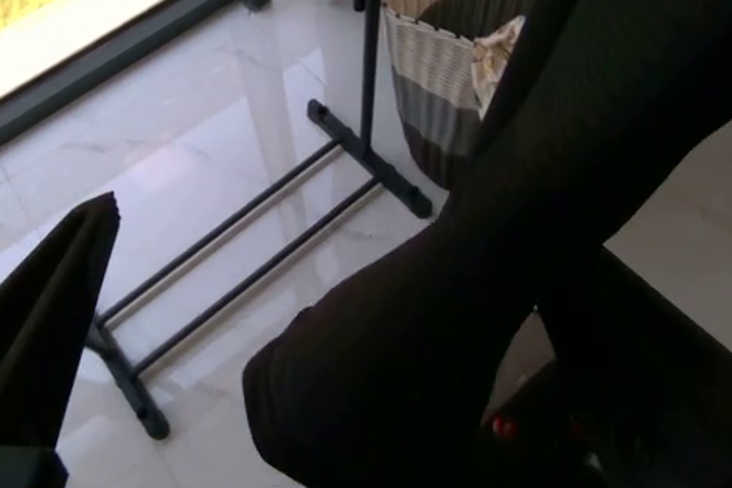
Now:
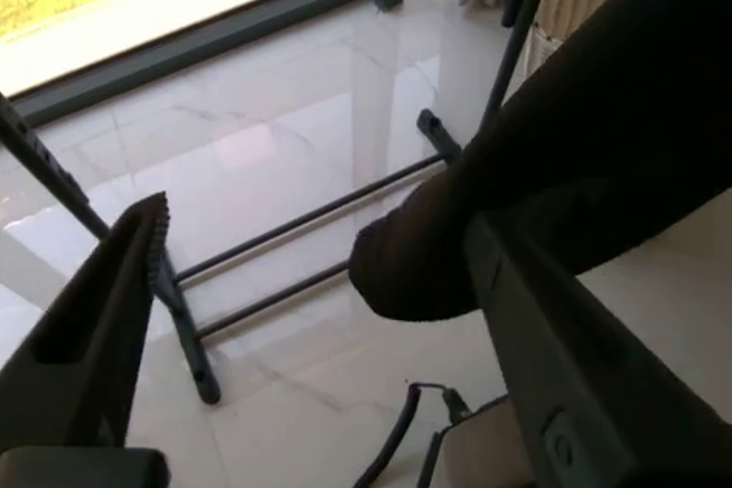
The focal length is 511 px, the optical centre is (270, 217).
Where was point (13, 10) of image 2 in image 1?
out of view
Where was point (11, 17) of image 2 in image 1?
out of view
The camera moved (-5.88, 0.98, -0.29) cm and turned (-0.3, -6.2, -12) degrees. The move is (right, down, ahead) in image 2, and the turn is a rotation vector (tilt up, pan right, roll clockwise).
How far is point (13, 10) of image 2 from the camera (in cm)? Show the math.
In image 1: out of view, so can't triangulate
Depth by eye ≈ 194.5 cm
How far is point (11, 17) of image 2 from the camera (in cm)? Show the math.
In image 1: out of view, so can't triangulate
Depth by eye ≈ 194.6 cm
